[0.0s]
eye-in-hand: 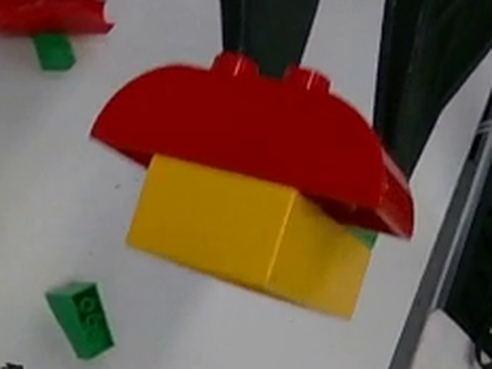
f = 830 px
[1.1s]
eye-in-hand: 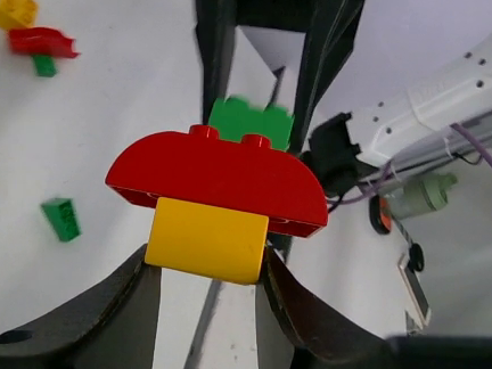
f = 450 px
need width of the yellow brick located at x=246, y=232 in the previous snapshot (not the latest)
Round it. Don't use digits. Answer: two centimetres
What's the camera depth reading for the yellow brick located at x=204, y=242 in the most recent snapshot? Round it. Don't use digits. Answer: twelve centimetres
